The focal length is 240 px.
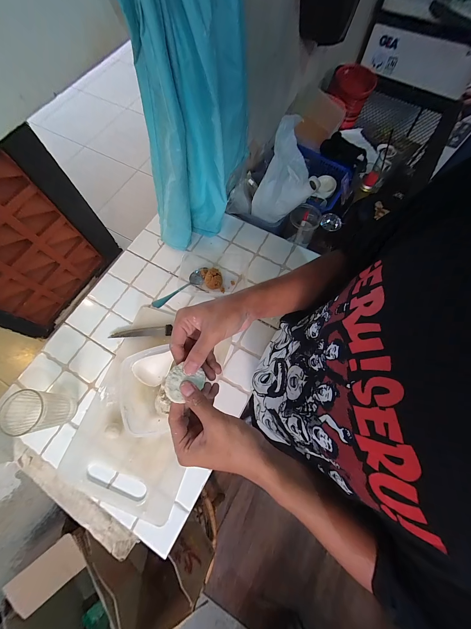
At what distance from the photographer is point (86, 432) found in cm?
50.8

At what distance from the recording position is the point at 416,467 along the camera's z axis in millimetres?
174

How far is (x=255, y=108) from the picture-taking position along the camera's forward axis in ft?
3.60

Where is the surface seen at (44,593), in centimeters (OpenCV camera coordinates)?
(-51.7, 75.3, 64.4)

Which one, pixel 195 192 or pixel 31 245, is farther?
pixel 31 245

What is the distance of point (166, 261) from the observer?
2.181 ft

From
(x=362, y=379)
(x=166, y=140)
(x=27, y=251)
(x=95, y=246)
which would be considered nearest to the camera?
(x=362, y=379)

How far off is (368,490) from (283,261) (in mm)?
541

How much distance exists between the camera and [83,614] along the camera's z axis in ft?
2.46

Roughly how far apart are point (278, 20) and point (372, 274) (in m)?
0.83

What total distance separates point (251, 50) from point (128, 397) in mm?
1093

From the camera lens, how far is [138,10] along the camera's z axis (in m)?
0.29

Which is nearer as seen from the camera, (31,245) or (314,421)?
(314,421)

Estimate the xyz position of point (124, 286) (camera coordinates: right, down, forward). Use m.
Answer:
(-0.298, -0.075, 0.640)

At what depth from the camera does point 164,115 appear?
389 mm

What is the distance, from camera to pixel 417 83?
4.258ft

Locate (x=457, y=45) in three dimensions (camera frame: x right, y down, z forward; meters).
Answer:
(1.237, -1.497, 1.328)

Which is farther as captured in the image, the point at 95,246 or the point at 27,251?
the point at 95,246

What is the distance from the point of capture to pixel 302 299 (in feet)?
1.27

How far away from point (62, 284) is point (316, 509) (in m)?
1.73

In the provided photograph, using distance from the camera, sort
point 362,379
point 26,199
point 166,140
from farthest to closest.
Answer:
point 26,199 → point 166,140 → point 362,379

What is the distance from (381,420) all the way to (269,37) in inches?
40.59

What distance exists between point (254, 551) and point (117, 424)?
1.25 metres
